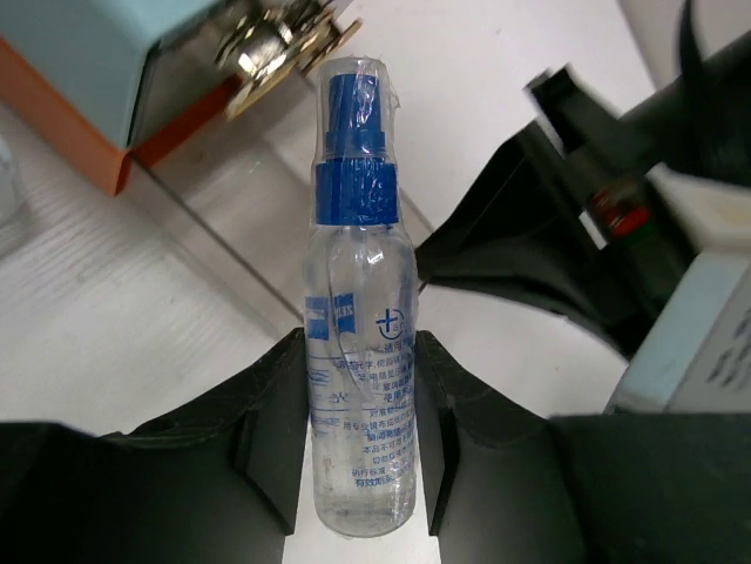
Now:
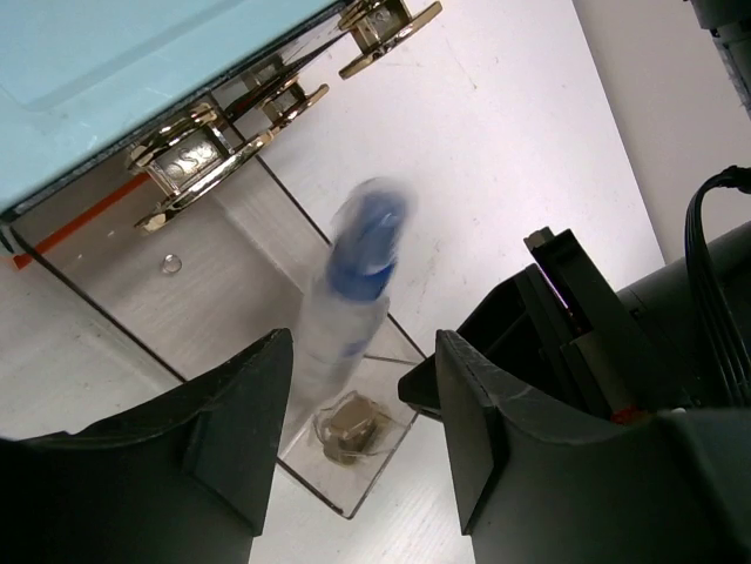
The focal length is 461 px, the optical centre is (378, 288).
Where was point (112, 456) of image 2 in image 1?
on the gripper
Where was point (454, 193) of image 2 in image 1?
[485, 132]
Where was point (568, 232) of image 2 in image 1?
moved
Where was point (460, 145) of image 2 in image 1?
[488, 86]
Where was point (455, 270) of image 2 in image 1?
hidden
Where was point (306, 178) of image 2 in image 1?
hidden
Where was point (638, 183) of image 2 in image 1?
hidden
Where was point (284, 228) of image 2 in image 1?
hidden
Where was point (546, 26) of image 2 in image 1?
out of view
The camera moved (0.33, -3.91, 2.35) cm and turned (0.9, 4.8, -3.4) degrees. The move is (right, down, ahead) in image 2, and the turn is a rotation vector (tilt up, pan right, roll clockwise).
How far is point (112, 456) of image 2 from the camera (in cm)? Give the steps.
In image 1: it moves with the camera, so can't triangulate
Depth by eye ≈ 5.2 cm
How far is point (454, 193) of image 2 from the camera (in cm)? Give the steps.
In image 1: (485, 132)
Lens distortion: small
With the camera's turn undone = (485, 132) rotated by (-0.9, -4.8, 3.4) degrees = (453, 148)
Shift in y = 148 - 193 = -45 px
Pixels from centre = 148 - 288 = -140 px
Depth = (focal length × move down - pixels from centre × move ahead) / shift = (461 × (-3.91) - (-140) × 2.35) / (-45) = (-1802.51 - (-329)) / (-45) = -1473.51 / (-45) = 32.7 cm
